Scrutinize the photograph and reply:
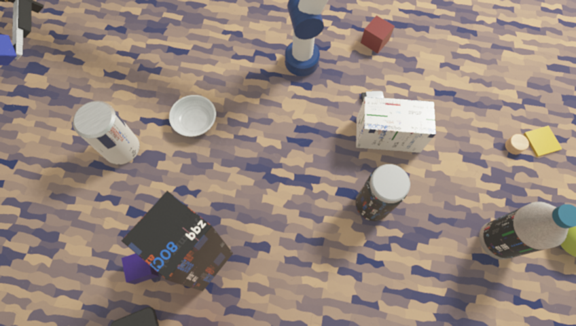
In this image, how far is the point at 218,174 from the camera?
71.6cm

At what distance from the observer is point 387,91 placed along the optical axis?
78.5 cm

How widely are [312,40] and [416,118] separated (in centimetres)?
23.3

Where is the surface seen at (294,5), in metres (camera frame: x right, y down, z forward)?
(0.011, -0.265, 0.664)

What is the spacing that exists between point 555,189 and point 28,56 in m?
1.050

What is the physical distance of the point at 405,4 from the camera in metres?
0.866

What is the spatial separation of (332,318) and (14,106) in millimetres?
708

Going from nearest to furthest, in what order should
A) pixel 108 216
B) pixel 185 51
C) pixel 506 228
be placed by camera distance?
pixel 506 228, pixel 108 216, pixel 185 51

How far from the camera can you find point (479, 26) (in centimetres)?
84.7

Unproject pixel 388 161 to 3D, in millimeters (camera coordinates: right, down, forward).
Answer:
(187, -3, 731)

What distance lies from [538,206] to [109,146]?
2.163 feet

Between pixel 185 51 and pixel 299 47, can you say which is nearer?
pixel 299 47

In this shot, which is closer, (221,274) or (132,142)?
(221,274)

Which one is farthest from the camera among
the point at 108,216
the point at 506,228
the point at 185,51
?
the point at 185,51

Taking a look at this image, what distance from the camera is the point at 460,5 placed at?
0.867 meters

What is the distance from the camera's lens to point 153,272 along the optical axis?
627mm

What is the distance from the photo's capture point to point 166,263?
44.6 centimetres

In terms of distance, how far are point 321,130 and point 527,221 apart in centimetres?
36.6

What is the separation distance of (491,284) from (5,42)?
33.81 inches

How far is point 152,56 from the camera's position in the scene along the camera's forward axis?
0.806m

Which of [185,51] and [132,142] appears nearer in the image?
[132,142]

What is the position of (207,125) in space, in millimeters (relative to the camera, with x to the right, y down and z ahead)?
(-152, -70, 744)

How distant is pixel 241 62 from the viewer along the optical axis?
805 millimetres
